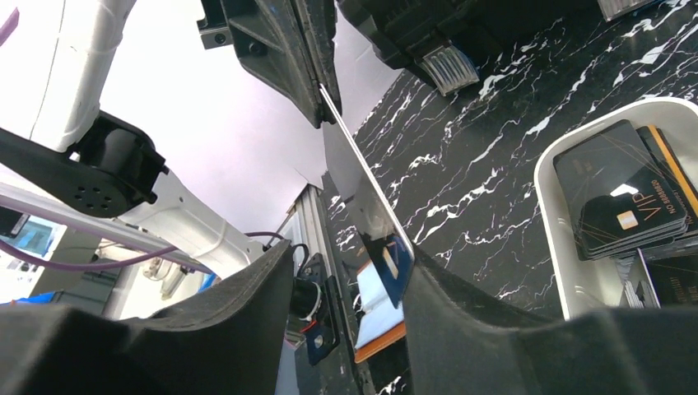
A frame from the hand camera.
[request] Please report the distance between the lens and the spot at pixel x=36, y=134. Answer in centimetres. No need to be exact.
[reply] Looks like 31 centimetres.
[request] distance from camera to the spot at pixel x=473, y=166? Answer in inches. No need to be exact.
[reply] Its depth is about 18 inches.
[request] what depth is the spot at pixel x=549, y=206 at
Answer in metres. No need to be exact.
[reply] Close to 0.27 metres.
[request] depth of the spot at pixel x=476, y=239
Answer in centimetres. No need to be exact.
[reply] Around 40 centimetres.
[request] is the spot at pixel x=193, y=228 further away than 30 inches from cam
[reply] no
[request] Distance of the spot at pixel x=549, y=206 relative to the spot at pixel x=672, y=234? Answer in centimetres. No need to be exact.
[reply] My estimate is 7 centimetres.
